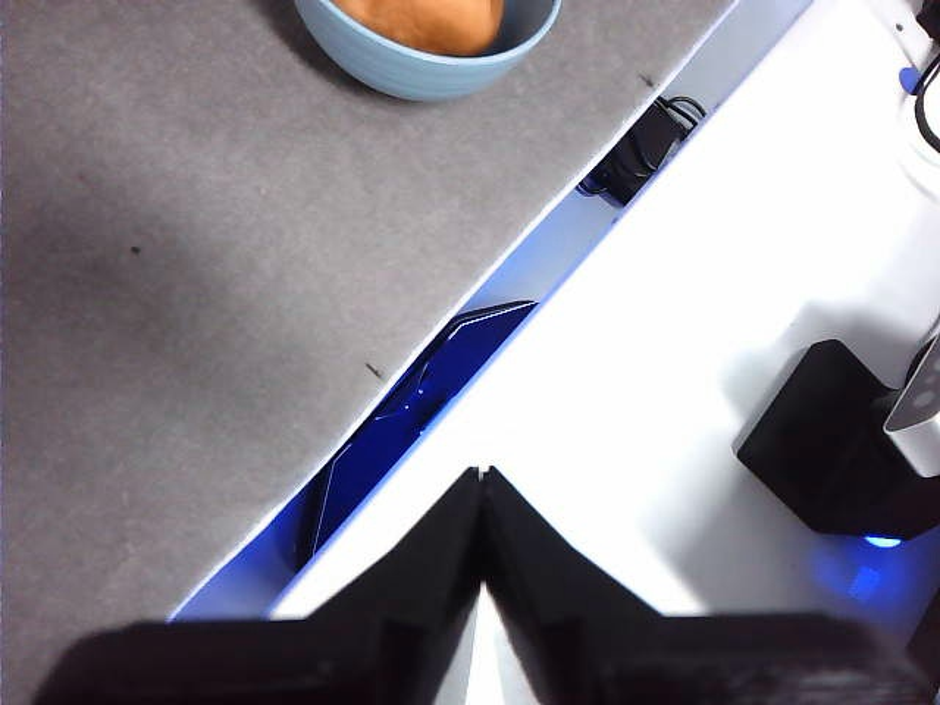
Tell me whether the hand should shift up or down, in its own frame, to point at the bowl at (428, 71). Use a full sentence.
For pointing at the bowl at (428, 71), the required vertical shift in the gripper frame is up.
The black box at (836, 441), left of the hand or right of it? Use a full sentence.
Measured against the claw, the black box at (836, 441) lies right.
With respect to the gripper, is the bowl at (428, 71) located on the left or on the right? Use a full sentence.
To center on the bowl at (428, 71), the arm must translate left.
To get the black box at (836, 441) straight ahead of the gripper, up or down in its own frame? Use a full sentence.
In the end effector's frame, the vertical direction toward the black box at (836, 441) is down.
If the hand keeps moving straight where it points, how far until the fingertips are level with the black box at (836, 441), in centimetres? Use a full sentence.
The forward distance from the fingertips along the gripper's pointing direction to the black box at (836, 441) is 19.2 cm.
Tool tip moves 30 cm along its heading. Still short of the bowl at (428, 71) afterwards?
no
